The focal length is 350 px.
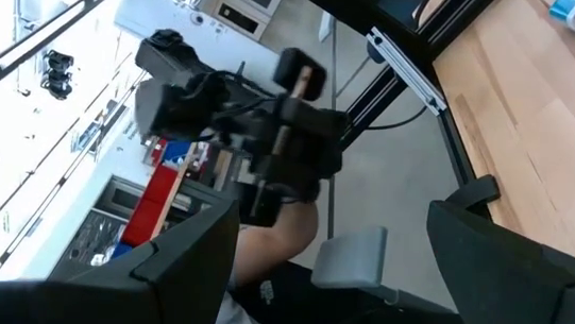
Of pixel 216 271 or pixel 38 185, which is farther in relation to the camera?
pixel 38 185

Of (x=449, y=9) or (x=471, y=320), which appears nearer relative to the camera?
(x=471, y=320)

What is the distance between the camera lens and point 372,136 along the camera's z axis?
2.40m

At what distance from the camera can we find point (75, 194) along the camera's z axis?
4369mm

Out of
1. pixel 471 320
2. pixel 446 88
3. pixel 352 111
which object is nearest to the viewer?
pixel 471 320

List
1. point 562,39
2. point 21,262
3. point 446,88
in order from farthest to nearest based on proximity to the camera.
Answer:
1. point 21,262
2. point 446,88
3. point 562,39

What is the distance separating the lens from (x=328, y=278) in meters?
0.65

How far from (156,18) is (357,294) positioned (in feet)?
12.29

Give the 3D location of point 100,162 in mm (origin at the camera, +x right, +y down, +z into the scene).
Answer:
(-2421, -1, 4573)

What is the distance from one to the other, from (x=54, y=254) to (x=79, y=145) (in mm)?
1350

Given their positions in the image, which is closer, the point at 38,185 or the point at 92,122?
the point at 38,185

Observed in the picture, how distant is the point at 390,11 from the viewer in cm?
49.1

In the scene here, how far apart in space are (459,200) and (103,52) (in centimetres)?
501.7

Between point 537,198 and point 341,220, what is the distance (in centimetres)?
205.7

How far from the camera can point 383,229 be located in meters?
0.58

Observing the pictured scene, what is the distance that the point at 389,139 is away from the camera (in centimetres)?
217.7

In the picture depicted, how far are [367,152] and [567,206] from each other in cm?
214.5

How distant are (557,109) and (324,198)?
2412 millimetres

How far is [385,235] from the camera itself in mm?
583

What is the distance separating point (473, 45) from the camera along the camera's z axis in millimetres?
436

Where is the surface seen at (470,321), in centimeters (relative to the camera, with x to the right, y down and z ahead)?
(4.5, 3.9, 8.4)

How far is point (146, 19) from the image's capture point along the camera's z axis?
12.104 ft

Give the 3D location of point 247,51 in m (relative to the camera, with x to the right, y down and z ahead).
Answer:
(-0.457, -1.266, 3.950)
